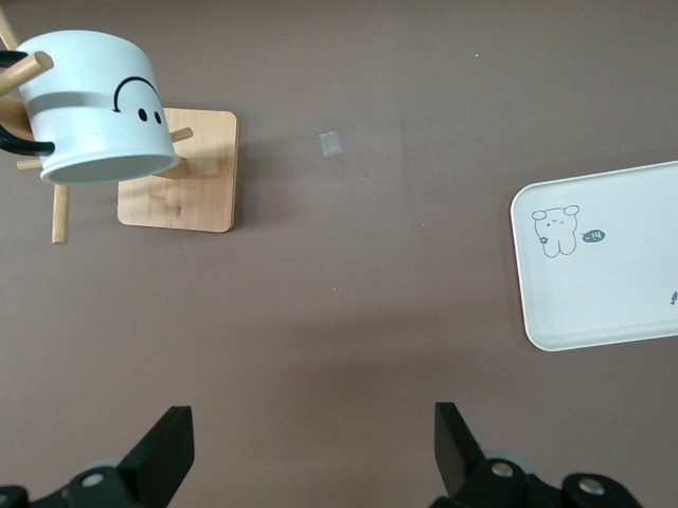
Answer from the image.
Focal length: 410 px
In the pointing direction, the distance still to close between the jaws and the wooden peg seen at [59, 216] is 16.6 cm.
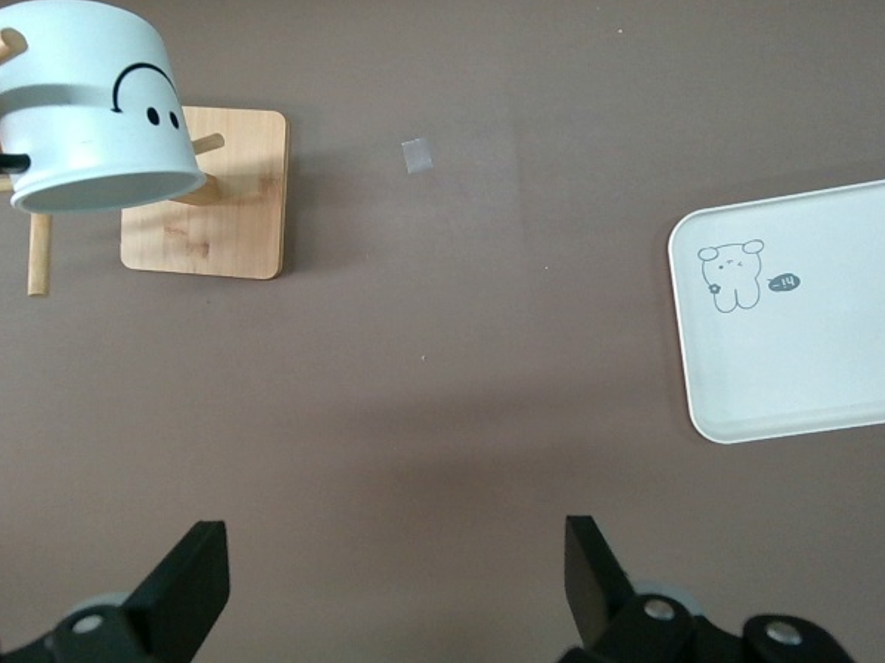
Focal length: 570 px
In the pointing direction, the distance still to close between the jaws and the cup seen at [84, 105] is 11.9 cm.
